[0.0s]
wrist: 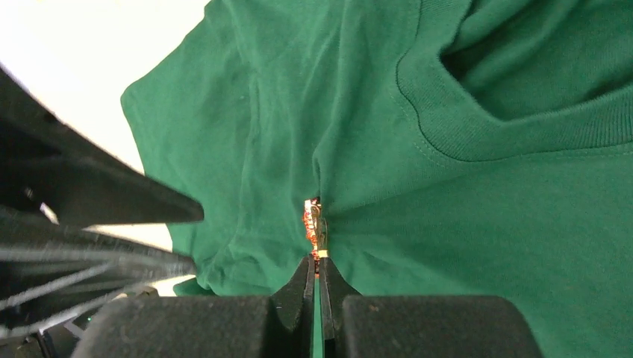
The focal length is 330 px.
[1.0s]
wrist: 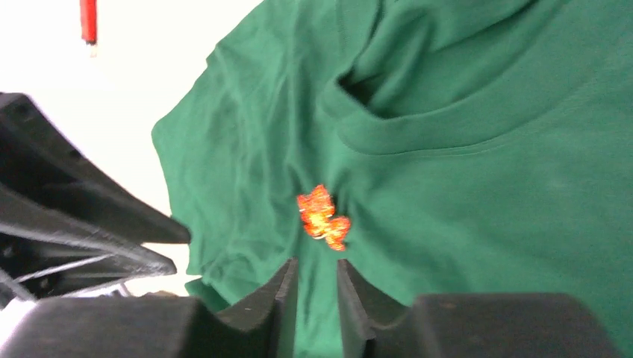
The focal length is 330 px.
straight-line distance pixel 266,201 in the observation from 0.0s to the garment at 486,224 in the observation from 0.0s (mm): 143
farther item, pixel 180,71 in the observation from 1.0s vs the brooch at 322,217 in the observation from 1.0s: pixel 180,71 in the observation from 1.0s
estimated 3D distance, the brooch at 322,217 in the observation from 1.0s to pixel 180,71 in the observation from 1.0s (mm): 244
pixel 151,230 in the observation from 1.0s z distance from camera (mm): 204
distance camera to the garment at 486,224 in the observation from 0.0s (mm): 141
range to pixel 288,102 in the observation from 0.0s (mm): 184
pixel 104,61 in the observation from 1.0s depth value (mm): 505
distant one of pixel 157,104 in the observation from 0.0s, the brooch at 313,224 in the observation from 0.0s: pixel 157,104 in the observation from 0.0s
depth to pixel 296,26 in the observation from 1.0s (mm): 216
